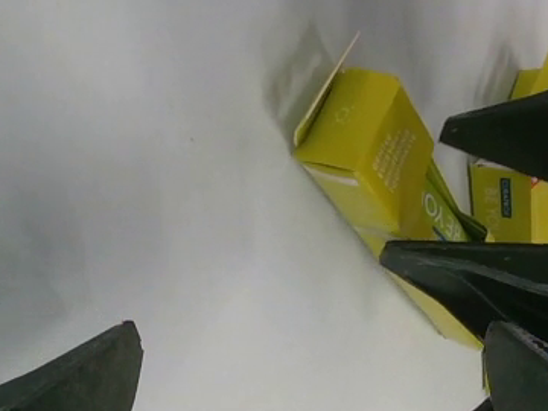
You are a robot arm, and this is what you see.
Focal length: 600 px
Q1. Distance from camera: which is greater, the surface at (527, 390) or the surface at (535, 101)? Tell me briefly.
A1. Probably the surface at (535, 101).

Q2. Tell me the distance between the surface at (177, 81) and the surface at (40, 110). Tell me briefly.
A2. Roughly 0.040m in a straight line.

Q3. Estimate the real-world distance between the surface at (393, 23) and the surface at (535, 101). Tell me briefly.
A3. Roughly 0.063m in a straight line.

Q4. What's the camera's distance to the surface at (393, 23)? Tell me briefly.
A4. Approximately 0.239m.

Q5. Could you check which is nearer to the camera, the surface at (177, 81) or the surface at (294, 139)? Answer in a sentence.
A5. Pretty sure it's the surface at (177, 81).

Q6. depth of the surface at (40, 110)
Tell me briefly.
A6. 0.148m from the camera.

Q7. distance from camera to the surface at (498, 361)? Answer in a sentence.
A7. It's about 0.133m away.

